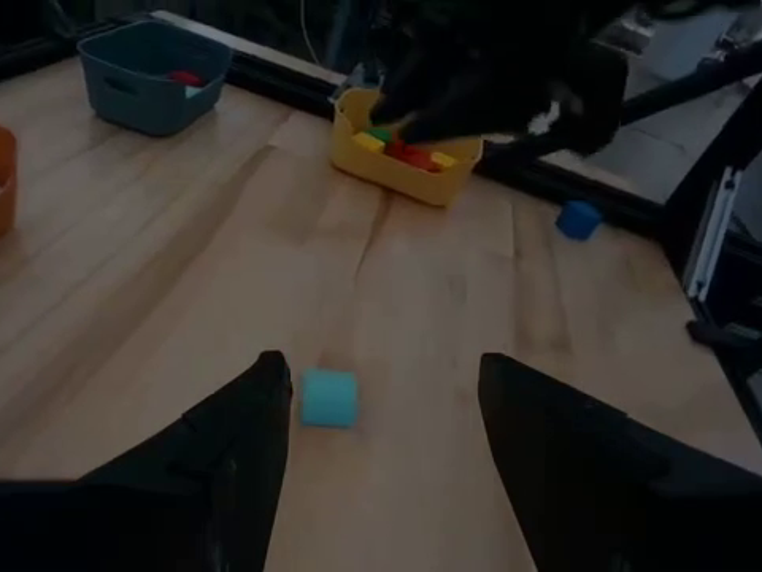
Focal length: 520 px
What is the depth gap between the gripper fingertips and the block at 329,399, along the approach direction only?
Around 15.6 cm
Tell me the sideways distance I'd have to cover to line up with the block at 329,399.
Left 2.0 cm
